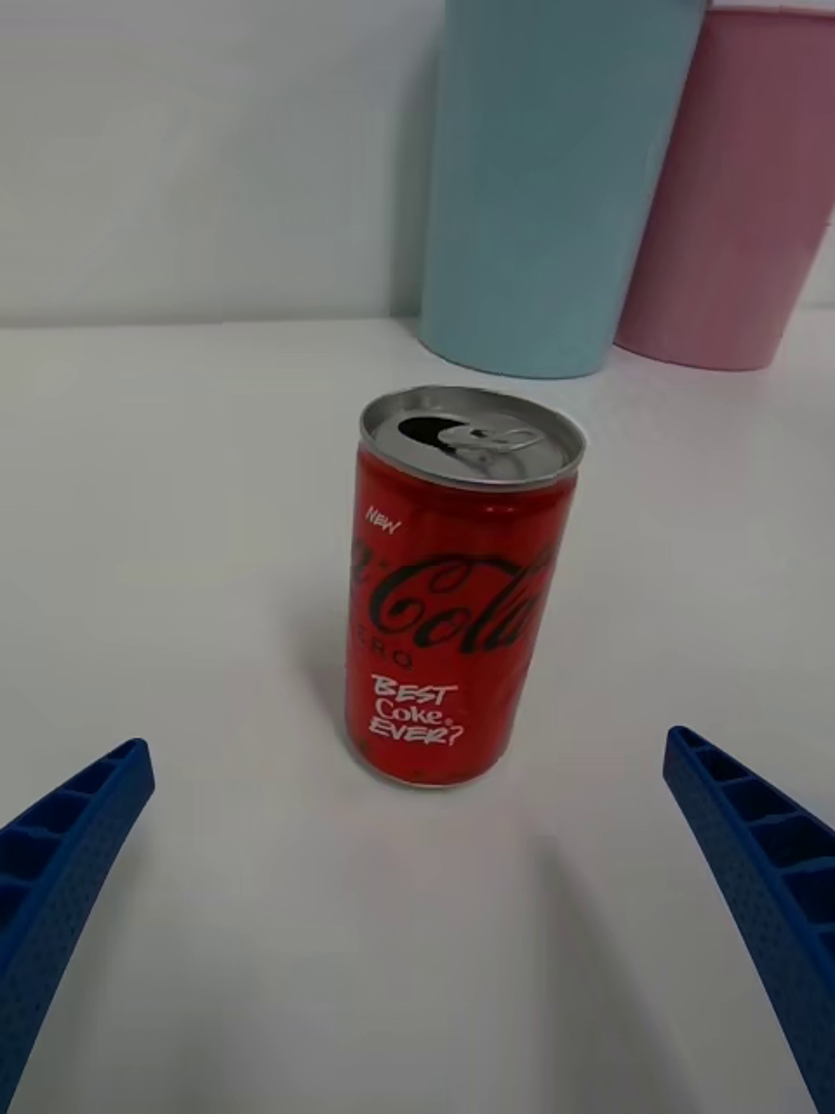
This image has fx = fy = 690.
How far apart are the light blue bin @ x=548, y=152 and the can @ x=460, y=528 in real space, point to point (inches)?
14.4 inches
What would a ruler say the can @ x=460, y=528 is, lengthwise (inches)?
4.2 inches
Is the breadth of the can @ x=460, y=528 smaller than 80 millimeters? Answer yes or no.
yes
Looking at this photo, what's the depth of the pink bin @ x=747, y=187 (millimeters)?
472 millimeters
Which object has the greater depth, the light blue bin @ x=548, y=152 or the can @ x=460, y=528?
the light blue bin
